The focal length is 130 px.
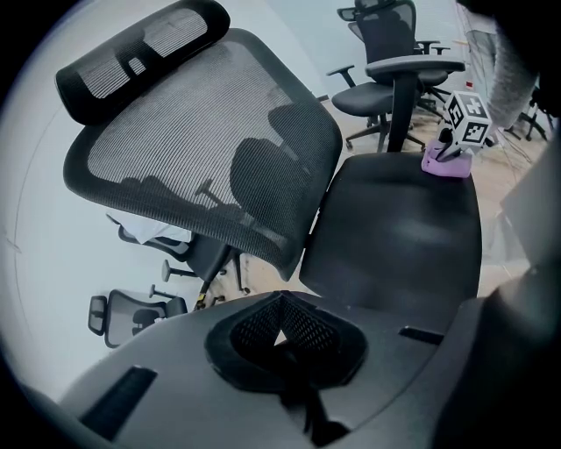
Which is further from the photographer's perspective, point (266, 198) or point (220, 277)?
point (220, 277)

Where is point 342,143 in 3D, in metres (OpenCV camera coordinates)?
(0.211, -0.285, 0.382)

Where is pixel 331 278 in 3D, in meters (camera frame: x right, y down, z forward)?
(0.125, 0.124, 0.296)

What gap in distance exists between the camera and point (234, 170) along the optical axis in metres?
0.20

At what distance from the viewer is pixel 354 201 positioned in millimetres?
357

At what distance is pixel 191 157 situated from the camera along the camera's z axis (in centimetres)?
16.2

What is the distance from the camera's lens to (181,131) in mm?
148

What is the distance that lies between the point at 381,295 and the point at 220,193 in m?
0.36

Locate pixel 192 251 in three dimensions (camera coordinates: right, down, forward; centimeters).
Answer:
(-65.9, 18.2, 88.3)

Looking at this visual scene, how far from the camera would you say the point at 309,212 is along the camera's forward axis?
325 millimetres

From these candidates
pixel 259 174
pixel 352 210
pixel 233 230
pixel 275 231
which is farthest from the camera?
pixel 352 210

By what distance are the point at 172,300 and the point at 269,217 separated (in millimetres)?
1148

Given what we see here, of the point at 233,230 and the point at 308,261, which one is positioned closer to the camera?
the point at 233,230

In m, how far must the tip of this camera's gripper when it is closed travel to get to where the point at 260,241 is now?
0.13

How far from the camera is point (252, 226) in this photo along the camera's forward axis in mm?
222

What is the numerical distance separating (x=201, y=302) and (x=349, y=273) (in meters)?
1.60

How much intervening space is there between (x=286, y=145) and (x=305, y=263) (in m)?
0.31

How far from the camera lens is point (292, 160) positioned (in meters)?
0.26

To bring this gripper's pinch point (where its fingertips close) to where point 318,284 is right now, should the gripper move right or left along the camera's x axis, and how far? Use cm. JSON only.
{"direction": "right", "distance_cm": 8.7}

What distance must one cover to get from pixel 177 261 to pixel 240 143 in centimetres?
117.9

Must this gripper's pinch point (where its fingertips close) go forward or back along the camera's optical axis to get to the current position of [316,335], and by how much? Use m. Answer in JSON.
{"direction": "back", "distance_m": 0.042}

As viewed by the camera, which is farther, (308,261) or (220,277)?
(220,277)

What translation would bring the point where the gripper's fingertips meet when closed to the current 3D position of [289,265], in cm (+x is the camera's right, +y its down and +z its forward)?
(1.3, 3.2, 17.7)

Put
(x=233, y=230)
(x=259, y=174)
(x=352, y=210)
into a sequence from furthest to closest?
1. (x=352, y=210)
2. (x=259, y=174)
3. (x=233, y=230)

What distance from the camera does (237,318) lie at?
66mm

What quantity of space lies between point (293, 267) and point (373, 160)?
0.42 meters

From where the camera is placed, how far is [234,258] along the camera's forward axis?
3.371 feet
